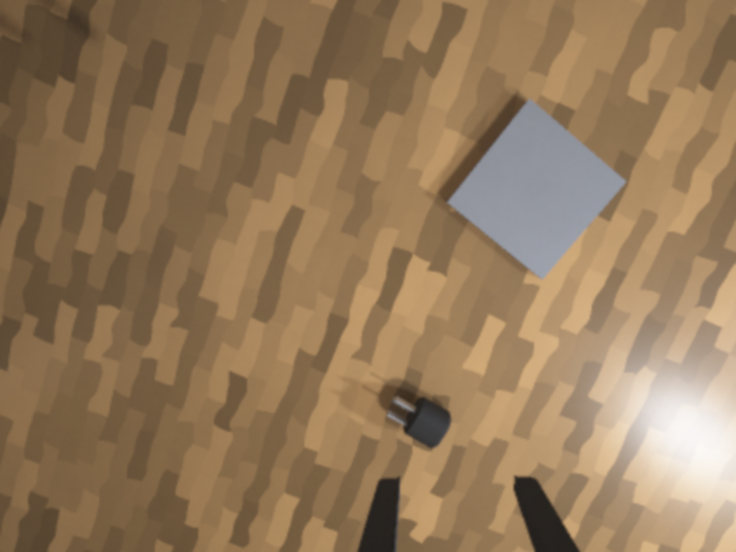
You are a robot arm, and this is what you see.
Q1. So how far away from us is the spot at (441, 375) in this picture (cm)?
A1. The spot at (441, 375) sits 31.9 centimetres from the camera.

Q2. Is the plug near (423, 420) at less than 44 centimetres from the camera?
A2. yes

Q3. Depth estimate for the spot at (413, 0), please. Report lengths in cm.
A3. Seen from the camera, the spot at (413, 0) lies at a depth of 28.1 centimetres.

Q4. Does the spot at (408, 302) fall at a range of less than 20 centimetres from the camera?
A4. no

